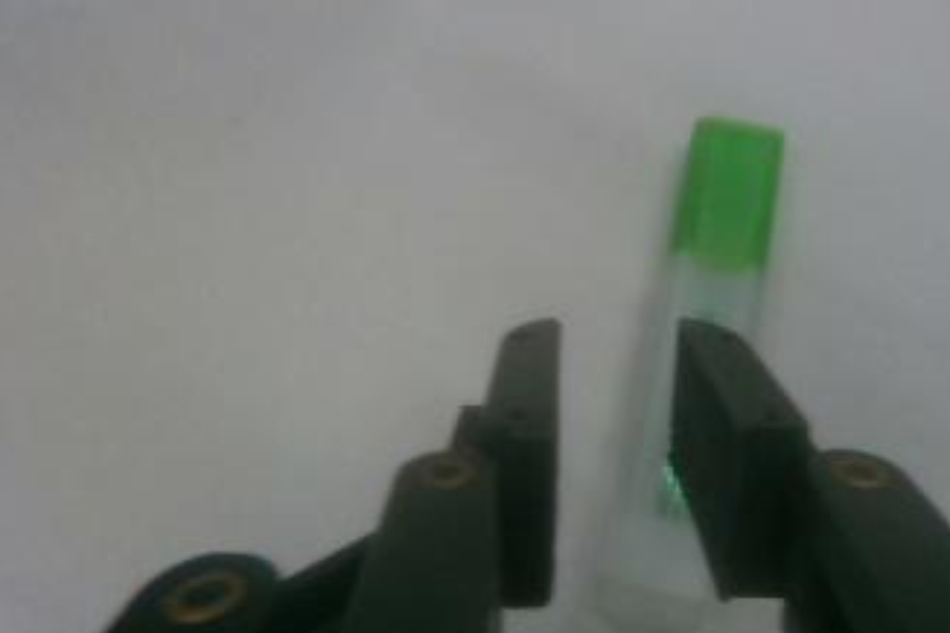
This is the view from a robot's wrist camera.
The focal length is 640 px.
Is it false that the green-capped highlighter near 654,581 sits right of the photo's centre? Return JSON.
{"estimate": "no"}
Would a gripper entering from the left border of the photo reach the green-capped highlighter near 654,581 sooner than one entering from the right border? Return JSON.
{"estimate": "no"}
